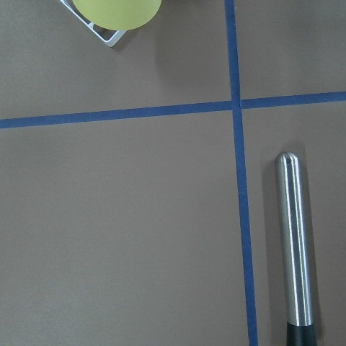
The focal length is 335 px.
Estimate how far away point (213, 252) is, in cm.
35.9
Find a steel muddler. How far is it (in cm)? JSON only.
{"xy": [293, 238], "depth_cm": 34.1}
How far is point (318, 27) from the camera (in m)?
0.349
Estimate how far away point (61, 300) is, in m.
0.368
